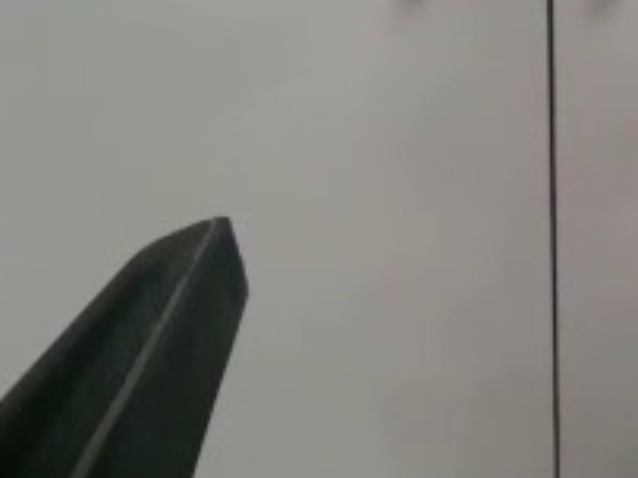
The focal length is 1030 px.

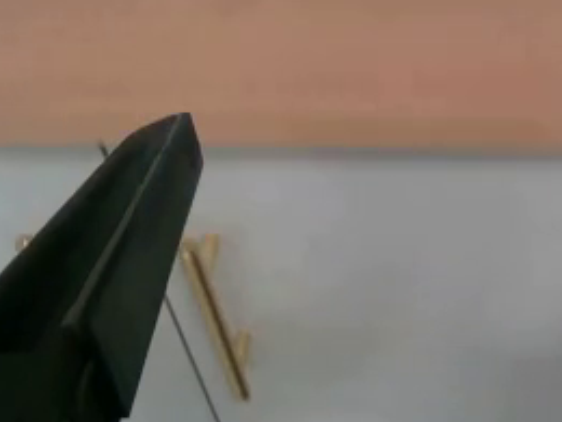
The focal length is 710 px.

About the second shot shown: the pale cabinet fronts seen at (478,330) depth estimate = 0.392 meters
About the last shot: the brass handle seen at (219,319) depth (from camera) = 0.408 meters
